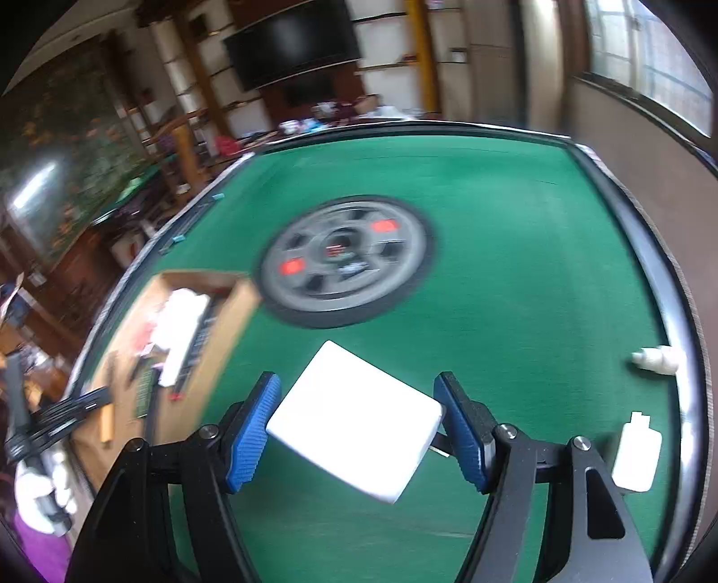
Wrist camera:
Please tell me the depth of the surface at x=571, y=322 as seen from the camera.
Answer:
20.3 cm.
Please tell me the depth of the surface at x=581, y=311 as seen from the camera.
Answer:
20.6 cm.
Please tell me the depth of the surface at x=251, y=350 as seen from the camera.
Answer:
26.4 cm.
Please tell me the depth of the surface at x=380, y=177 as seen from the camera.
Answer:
42.4 cm.
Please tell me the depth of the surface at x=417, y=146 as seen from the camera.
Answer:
48.6 cm.
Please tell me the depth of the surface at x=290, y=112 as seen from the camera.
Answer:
217.8 cm.
